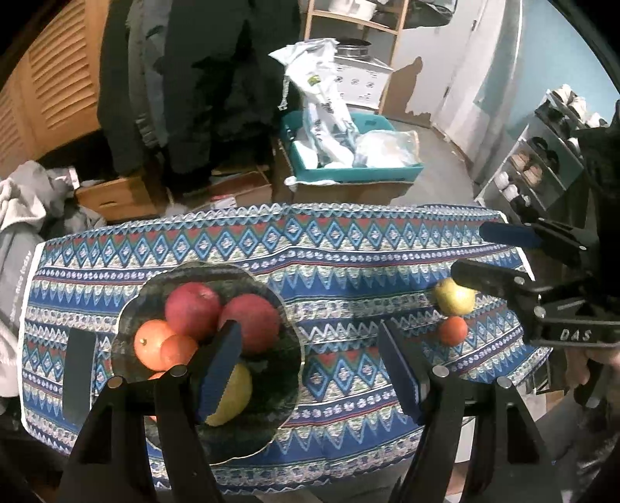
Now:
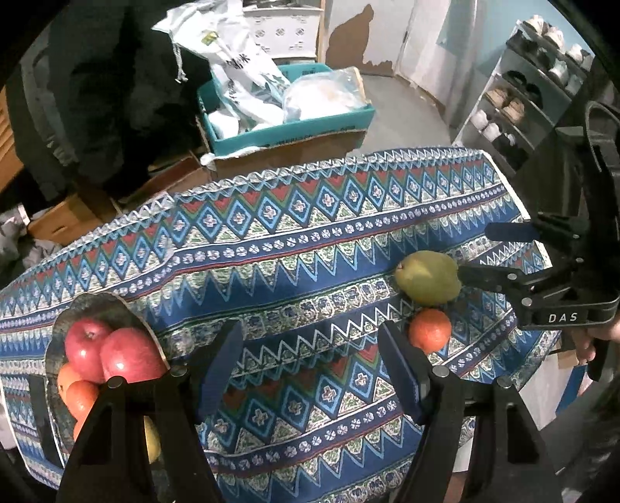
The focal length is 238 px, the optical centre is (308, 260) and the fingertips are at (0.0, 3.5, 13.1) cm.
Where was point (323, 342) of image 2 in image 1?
[374, 330]
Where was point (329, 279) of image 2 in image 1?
[390, 288]
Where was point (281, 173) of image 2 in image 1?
[364, 208]
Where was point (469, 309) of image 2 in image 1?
[478, 326]
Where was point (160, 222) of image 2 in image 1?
[268, 222]
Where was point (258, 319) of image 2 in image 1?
[347, 305]
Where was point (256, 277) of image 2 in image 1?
[347, 277]
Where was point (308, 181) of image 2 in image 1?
[382, 218]
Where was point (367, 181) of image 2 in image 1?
[419, 225]
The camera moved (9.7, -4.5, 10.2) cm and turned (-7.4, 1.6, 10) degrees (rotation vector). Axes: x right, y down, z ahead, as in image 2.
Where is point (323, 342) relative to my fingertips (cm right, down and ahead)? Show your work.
Same point in image 1: (374, 330)
Lens distortion: too large to triangulate
Estimated depth ≈ 22.4 cm
Right of the camera ≈ 1.5 cm
Down from the camera ≈ 8.0 cm
Offset = (right, down, depth) - fingertips = (1.5, 8.0, 22.4) - (0.0, 3.5, 13.1) = (1.5, 4.5, 9.3) cm
Is that point where the fingertips would close? no
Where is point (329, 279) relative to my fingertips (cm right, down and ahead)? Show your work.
Same point in image 1: (390, 288)
Lens distortion: too large to triangulate
Estimated depth ≈ 25.4 cm
Right of the camera = (x - centre x) × depth / focal length = (329 - 308) × 25.4 / 238 = 2.2 cm
Down from the camera = (y - centre y) × depth / focal length = (279 - 260) × 25.4 / 238 = 2.0 cm
Offset = (right, down, depth) - fingertips = (2.2, 2.0, 25.4) - (0.0, 3.5, 13.1) = (2.2, -1.5, 12.3) cm
Is that point where the fingertips would close? no
